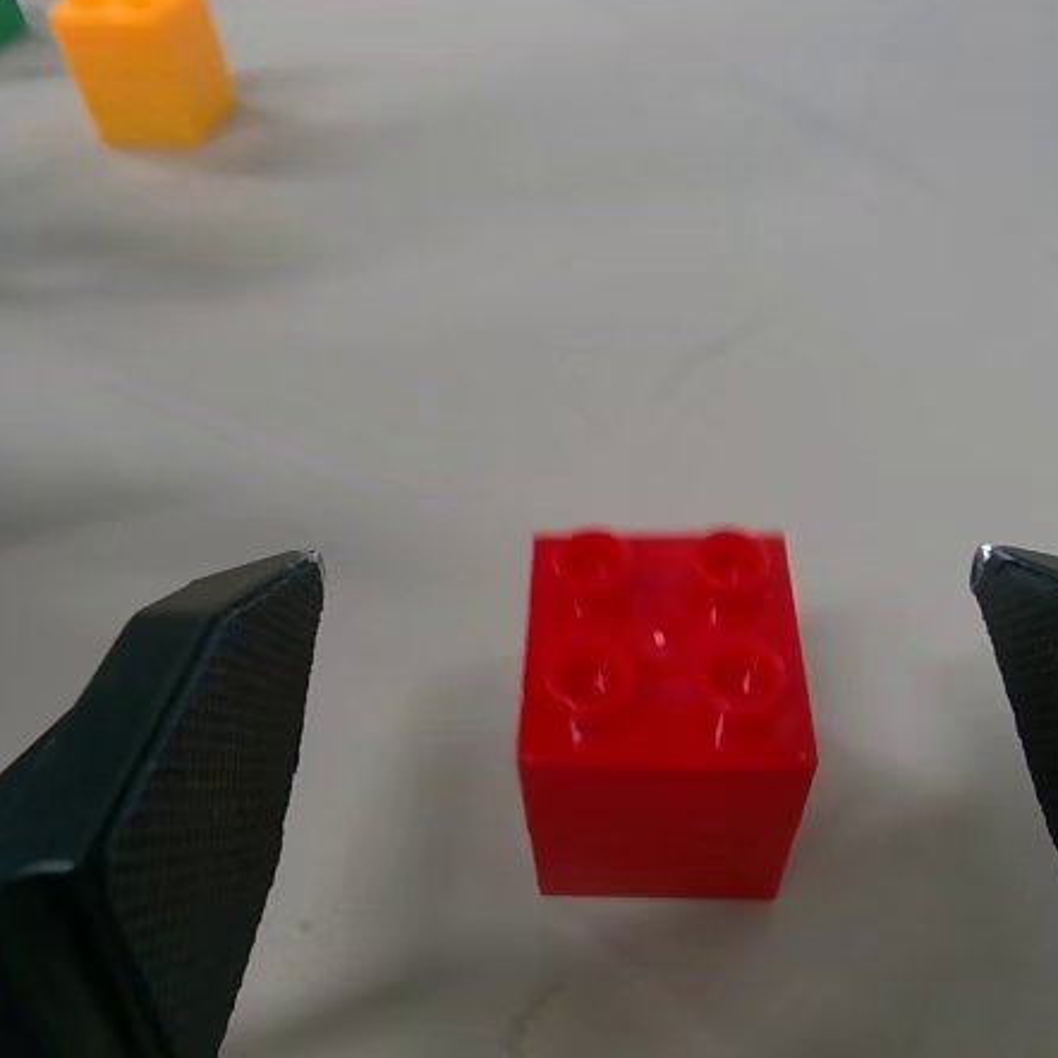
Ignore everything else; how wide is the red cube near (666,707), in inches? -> 1.2
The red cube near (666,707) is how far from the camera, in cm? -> 9.9
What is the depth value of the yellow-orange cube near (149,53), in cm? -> 24.5
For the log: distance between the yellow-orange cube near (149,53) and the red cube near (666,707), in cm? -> 23.1
